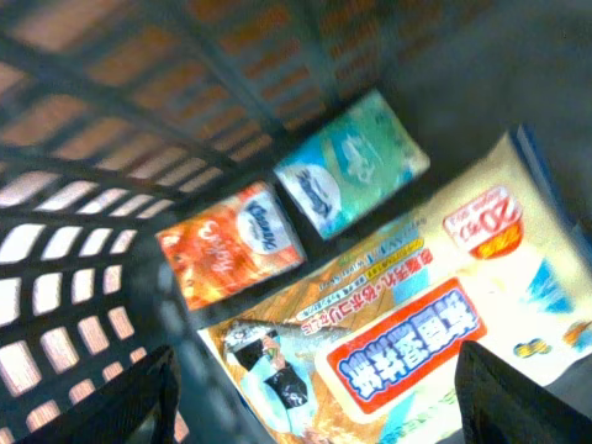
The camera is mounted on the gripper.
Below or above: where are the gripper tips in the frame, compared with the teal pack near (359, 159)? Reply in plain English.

The gripper tips appear below the teal pack near (359, 159) in the frame.

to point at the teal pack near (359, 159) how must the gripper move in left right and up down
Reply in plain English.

To aim the arm at the teal pack near (359, 159), jog it 22 mm to the right and 5 mm up.

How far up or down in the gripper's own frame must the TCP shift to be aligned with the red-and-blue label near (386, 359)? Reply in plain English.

The TCP, moving up or down in the tool frame to center on the red-and-blue label near (386, 359), needs to go 92 mm down.

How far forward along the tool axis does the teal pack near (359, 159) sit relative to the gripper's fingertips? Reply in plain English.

Depth-wise, along the approach, the teal pack near (359, 159) lies in front of the fingers by 145 mm.

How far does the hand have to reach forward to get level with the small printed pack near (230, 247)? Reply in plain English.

Projected onto the approach axis, the distance from the fingertips to the small printed pack near (230, 247) comes to 133 mm.

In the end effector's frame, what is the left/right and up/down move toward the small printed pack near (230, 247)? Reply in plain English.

Aligning the claw with the small printed pack near (230, 247) in the gripper's frame takes 53 mm to the left and 44 mm down.

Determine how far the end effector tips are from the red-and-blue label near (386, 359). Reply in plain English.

Measured at the fingertips, my distance to the red-and-blue label near (386, 359) is 136 mm.

